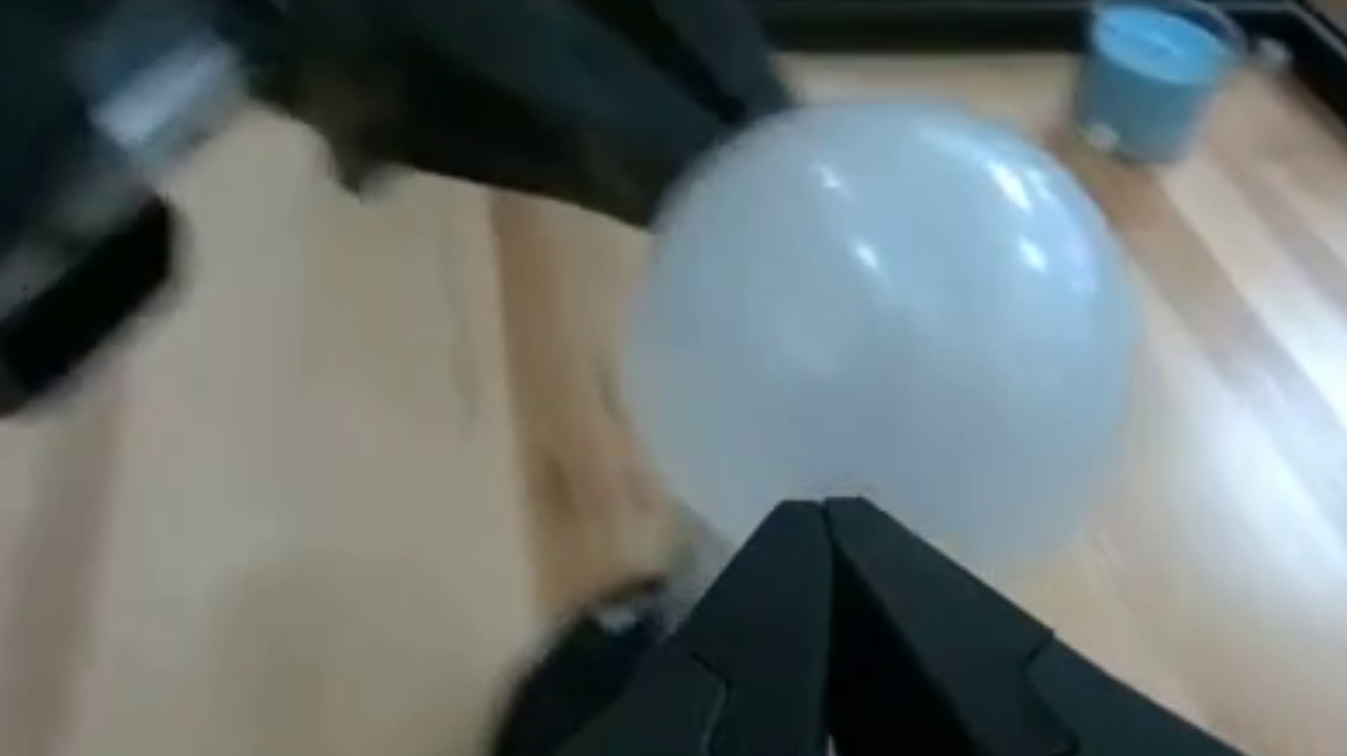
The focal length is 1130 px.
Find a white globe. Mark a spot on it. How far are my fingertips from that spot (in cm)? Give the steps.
Where the fingertips would meet: at (848, 543), depth ≈ 10.9 cm
White globe: at (879, 340), depth ≈ 12.4 cm
Forward = object depth - fingertip depth = 12.4 - 10.9 = 1.5 cm
Right of the fingertips ≈ 0.5 cm
Down from the fingertips ≈ -2.0 cm
Total distance = √(forward² + right² + down²) = √(1.5² + 0.5² + (-2.0)²) = 2.5 cm
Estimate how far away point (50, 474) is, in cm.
25.5
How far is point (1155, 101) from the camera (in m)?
0.384
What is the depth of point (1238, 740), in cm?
24.2
